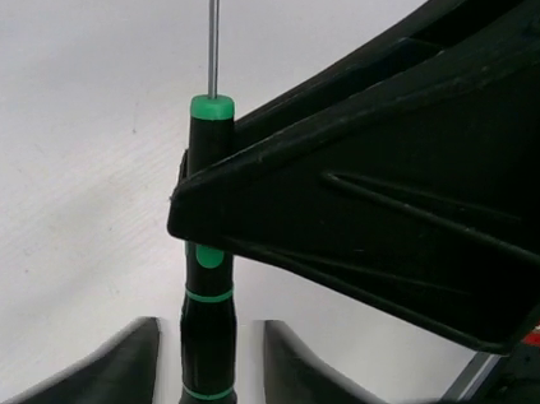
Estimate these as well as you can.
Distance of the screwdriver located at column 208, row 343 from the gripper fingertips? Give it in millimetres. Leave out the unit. 17
